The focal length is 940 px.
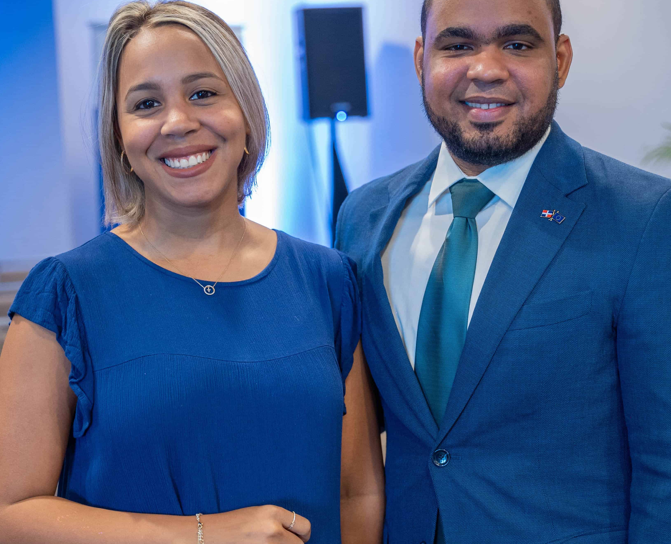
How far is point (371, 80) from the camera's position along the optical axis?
9.28 m

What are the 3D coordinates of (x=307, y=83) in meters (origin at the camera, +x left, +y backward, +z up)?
(0.25, -8.48, 1.69)

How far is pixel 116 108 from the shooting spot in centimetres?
160

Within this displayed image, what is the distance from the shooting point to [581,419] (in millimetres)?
1439

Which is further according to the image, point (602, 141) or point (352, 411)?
point (602, 141)

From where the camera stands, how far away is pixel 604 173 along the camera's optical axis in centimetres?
151

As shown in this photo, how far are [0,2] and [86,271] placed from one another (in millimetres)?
8613

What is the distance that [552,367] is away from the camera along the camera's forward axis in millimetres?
1420

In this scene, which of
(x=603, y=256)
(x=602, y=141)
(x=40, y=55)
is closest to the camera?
(x=603, y=256)

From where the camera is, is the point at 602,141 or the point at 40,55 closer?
the point at 602,141

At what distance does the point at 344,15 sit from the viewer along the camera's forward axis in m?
8.48

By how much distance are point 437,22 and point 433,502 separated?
79 cm

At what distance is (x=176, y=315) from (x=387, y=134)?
7811 millimetres

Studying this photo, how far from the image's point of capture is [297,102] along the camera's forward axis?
395 inches

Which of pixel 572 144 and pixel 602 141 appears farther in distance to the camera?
pixel 602 141

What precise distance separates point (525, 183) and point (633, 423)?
1.39 feet

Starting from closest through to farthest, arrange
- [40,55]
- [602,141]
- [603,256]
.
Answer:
[603,256], [602,141], [40,55]

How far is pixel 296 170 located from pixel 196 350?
8738mm

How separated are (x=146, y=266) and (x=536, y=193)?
0.65 m

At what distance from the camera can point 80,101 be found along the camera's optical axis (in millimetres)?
8694

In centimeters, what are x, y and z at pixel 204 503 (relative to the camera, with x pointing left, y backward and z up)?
(20, -148, -36)

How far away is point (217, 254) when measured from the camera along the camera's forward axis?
1633 millimetres

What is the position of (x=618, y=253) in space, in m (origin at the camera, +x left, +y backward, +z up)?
(-0.43, -1.40, 0.03)
